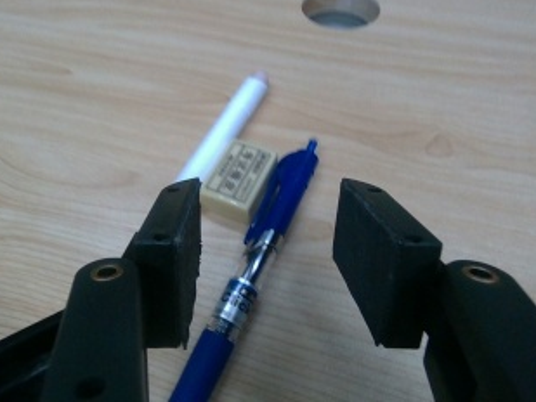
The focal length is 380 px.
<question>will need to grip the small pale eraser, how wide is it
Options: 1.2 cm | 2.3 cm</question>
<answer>2.3 cm</answer>
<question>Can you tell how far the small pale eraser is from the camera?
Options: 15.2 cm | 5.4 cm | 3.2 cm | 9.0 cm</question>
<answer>15.2 cm</answer>
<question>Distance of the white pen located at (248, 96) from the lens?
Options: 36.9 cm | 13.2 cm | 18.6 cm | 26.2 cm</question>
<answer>18.6 cm</answer>
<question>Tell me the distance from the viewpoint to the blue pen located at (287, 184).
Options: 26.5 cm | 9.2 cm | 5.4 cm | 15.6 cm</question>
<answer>15.6 cm</answer>
